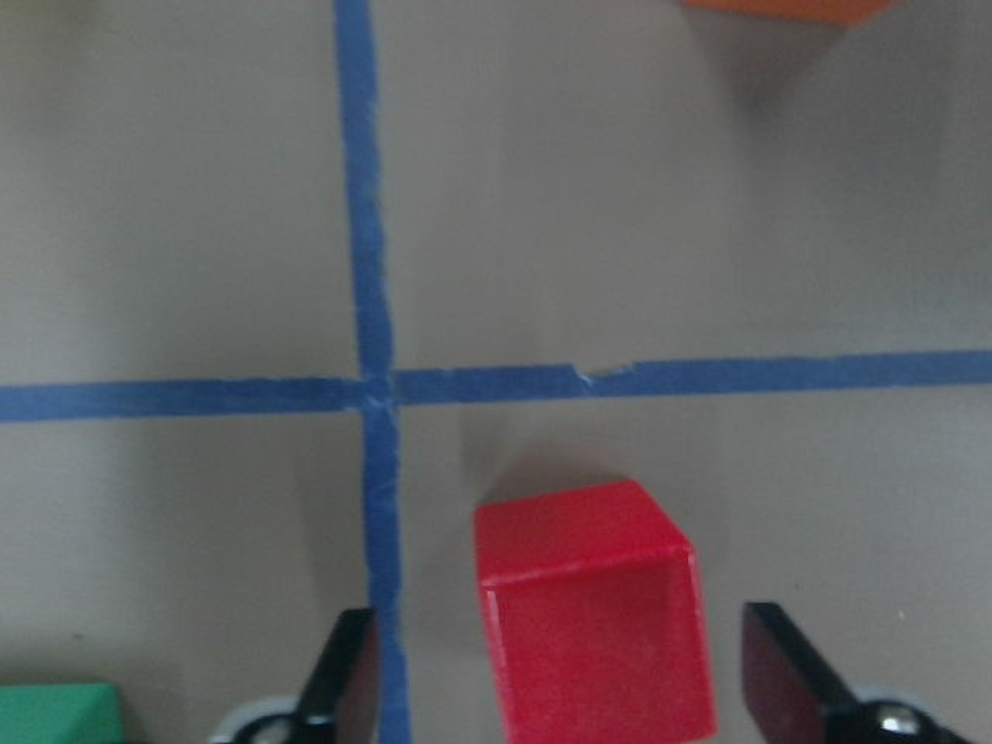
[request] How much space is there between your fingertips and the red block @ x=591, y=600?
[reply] 1.1 centimeters.
